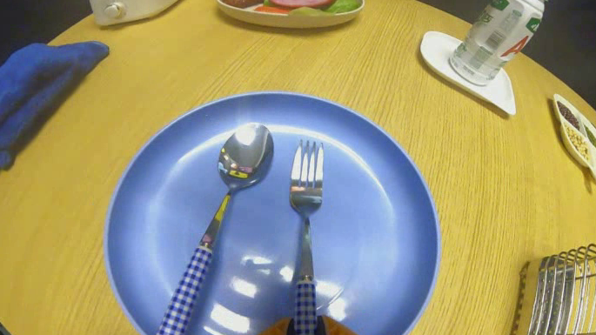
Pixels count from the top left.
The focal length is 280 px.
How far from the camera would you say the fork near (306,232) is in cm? Around 17.2 cm
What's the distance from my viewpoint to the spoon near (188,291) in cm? Around 12.5 cm
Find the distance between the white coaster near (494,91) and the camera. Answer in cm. Around 29.6 cm
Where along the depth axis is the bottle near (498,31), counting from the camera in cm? Around 22.0 cm
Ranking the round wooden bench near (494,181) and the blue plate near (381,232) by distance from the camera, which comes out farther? The round wooden bench
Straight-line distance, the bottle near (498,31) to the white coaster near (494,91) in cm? Around 10.4 cm
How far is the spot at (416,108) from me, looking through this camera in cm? Around 26.1 cm
